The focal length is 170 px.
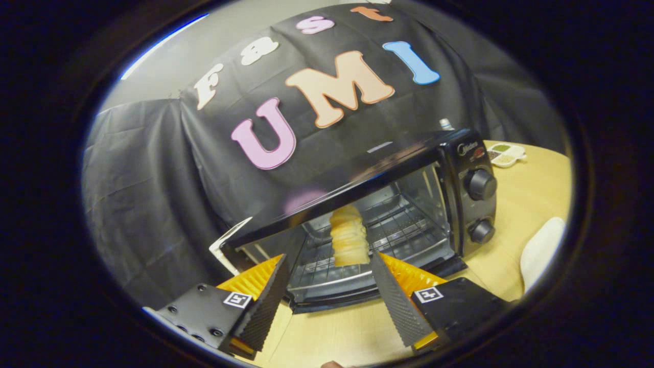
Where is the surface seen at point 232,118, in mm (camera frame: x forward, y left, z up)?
(625, 473, 397)

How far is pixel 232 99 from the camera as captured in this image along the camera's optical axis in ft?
1.931

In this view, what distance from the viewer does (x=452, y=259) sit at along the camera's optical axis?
165 mm

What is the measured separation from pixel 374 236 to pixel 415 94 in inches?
24.44

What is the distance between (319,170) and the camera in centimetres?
66.3

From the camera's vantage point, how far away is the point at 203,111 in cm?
62.5

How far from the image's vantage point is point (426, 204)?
8.88 inches

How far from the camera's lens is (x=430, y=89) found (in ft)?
1.537

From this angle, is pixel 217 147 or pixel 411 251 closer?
pixel 411 251

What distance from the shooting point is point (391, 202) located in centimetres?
38.0

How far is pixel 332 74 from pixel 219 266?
107.7cm

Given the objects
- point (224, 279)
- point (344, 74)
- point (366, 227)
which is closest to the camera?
point (366, 227)

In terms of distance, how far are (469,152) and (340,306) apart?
28.1 centimetres

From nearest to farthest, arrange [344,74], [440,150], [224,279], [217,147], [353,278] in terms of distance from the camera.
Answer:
[440,150], [353,278], [344,74], [224,279], [217,147]

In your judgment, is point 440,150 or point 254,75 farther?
point 254,75

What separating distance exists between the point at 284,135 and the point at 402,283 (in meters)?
0.675

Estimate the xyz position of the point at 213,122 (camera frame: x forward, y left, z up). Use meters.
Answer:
(0.641, 0.617, 0.407)

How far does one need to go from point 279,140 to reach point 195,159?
1.827 ft

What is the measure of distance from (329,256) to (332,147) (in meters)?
0.466

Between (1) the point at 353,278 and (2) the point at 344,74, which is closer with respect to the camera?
(1) the point at 353,278

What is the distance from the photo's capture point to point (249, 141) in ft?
2.160

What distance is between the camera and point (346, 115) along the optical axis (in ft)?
1.862

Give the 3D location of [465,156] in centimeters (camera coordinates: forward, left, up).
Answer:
(11.7, -12.8, 3.7)
